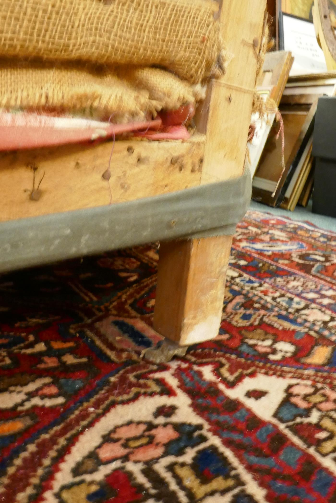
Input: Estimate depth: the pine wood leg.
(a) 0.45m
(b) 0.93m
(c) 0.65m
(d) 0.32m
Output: (c) 0.65m
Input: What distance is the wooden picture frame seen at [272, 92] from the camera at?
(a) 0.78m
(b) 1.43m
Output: (b) 1.43m
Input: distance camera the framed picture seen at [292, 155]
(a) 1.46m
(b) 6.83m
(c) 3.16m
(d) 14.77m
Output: (a) 1.46m
